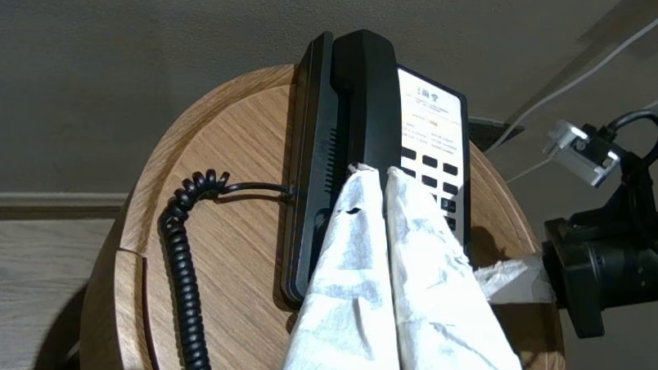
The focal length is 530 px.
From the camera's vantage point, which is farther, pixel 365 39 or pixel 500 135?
pixel 500 135

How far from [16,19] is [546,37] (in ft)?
1.920

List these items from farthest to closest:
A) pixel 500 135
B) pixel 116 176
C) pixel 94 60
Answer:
pixel 500 135 → pixel 116 176 → pixel 94 60

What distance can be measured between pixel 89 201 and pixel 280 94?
51.9 cm

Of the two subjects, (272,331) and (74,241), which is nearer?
(272,331)

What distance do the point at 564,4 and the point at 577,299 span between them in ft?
1.387

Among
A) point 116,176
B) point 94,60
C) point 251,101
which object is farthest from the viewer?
point 116,176

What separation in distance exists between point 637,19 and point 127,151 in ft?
2.242

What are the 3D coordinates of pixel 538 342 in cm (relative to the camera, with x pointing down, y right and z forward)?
(14.6, 19.4, 48.4)

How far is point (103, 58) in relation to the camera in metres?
0.531

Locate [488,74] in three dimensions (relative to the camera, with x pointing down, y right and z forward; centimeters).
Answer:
(-15.2, 22.1, 74.0)

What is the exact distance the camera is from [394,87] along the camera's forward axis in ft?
1.288

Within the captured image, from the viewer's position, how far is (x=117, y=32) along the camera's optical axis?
1.647 ft

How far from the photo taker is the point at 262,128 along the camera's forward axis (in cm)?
41.9

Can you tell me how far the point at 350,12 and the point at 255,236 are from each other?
0.284 metres

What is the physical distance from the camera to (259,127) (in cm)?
41.7

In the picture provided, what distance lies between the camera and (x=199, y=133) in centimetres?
38.8

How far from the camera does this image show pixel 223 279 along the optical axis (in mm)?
352

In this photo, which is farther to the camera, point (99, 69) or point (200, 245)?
point (99, 69)

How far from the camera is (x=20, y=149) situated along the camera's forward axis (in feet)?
2.133

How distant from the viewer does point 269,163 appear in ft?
1.343

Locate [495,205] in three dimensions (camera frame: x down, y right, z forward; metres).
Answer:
(0.021, 0.169, 0.538)
